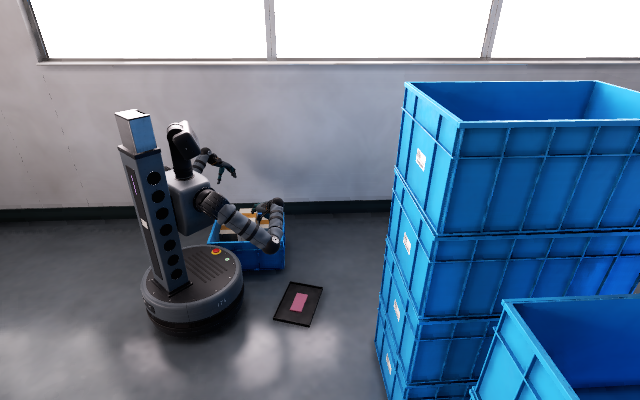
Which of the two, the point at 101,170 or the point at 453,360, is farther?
the point at 101,170

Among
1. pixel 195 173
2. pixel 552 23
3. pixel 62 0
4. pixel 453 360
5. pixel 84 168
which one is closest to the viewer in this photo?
pixel 453 360

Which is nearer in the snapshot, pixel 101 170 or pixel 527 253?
pixel 527 253

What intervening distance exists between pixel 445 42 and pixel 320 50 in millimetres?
733

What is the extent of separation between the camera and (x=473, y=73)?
215.3 centimetres

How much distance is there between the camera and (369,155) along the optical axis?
93.29 inches

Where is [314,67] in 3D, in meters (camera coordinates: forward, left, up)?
(2.080, 0.032, 0.761)

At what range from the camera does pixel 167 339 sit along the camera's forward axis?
1.61m

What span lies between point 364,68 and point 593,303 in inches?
67.99

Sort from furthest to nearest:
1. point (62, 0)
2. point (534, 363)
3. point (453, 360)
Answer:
point (62, 0), point (453, 360), point (534, 363)

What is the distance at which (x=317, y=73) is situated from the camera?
6.882 ft

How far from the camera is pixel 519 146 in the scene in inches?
30.00

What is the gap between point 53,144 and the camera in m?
2.20

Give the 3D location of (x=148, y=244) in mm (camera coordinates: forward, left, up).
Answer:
(1479, 700, -182)

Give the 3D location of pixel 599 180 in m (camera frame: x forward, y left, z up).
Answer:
(0.818, -0.631, 0.044)

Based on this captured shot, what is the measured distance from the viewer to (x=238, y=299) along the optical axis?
1695mm

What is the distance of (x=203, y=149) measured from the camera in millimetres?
2001

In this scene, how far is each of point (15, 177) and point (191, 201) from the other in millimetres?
1683

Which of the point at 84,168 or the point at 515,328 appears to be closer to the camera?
the point at 515,328

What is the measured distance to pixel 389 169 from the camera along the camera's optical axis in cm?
242.8

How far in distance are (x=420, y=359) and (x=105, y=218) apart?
2.27 metres

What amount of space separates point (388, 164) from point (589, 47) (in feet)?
4.50

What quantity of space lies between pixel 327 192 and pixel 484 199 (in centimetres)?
169.6
